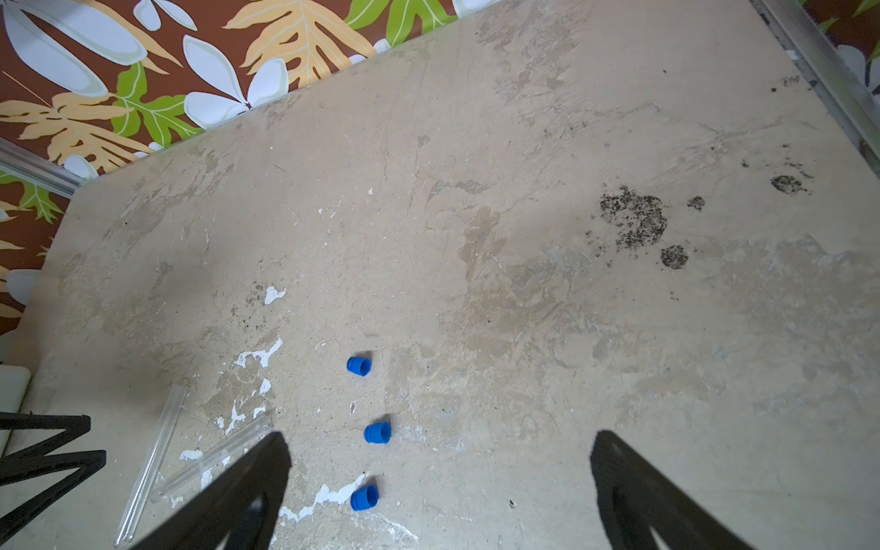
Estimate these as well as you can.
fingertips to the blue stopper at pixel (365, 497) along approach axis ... 83 mm
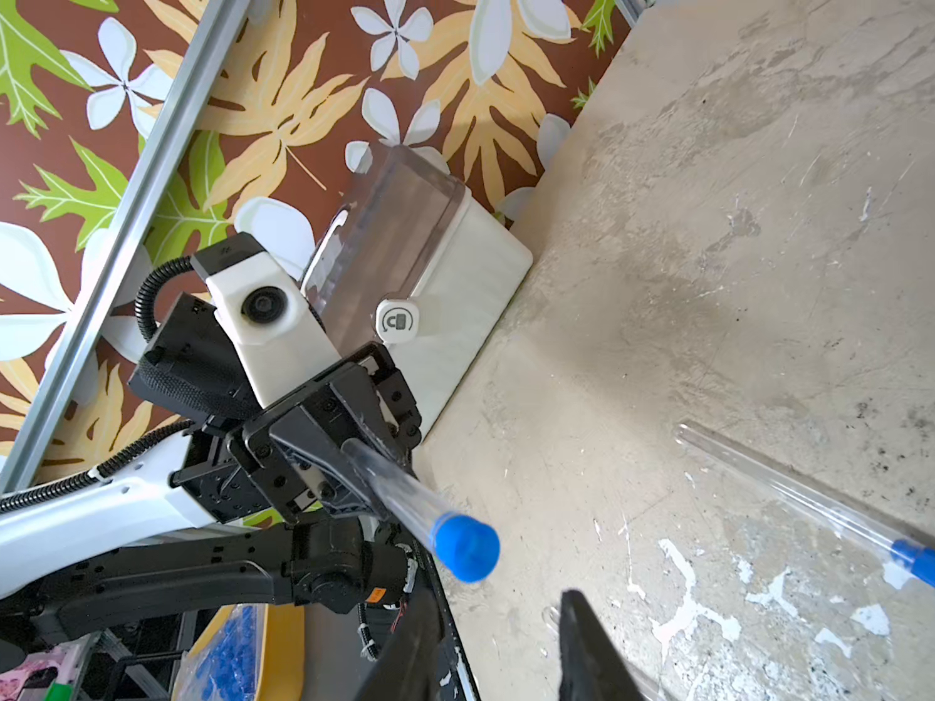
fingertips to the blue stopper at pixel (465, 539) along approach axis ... 27 mm
